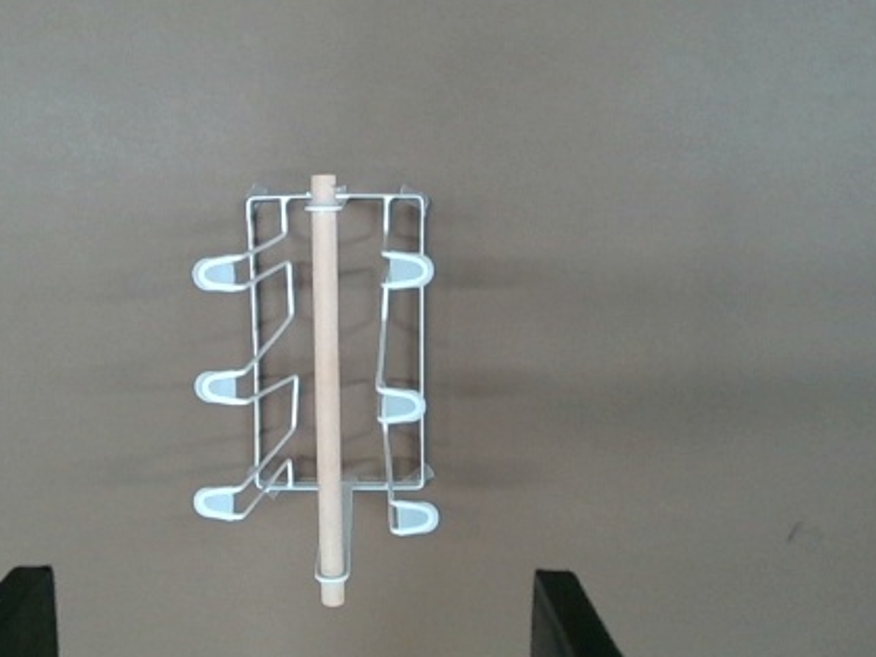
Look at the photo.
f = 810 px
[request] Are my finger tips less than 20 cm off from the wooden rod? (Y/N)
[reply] N
